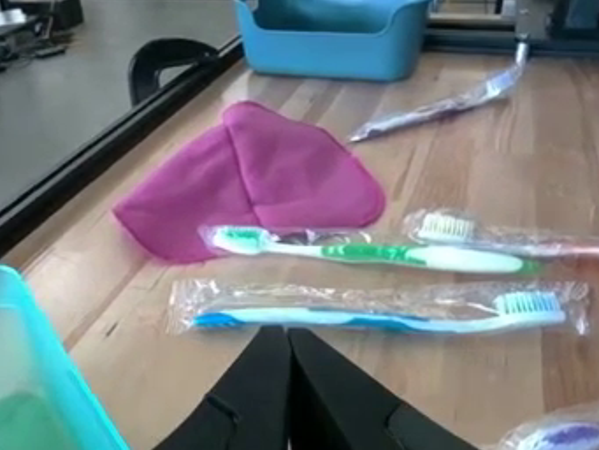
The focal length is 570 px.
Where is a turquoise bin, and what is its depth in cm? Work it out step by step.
Location: (362, 41)
Edges: (239, 24), (423, 28)
Span in the image = √((423 − 239)² + (28 − 24)²) = 184 px
Real span ≈ 18.9 cm
Distance = focal length × real span / span in the image = 570 × 18.9 / 184 = 58.5 cm
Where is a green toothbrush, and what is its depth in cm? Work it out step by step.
Location: (250, 241)
Edges: (207, 237), (536, 264)
Span in the image = √((536 − 207)² + (264 − 237)²) = 330 px
Real span ≈ 19.3 cm
Distance = focal length × real span / span in the image = 570 × 19.3 / 330 = 33.3 cm
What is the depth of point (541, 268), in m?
0.321
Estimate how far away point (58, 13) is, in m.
4.553
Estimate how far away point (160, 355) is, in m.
0.287
